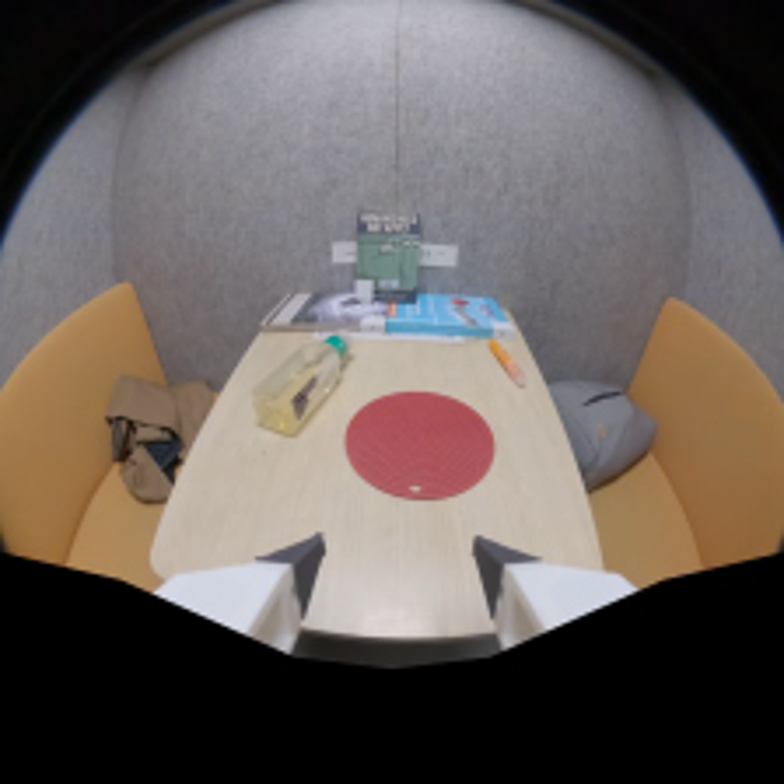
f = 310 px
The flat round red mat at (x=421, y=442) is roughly 166 mm across.
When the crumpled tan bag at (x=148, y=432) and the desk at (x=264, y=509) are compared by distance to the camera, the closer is the desk.
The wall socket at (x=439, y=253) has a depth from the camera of 654 mm.
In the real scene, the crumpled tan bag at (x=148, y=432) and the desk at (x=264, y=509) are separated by 598 mm, point to point.
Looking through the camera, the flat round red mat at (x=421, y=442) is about 347 mm away.
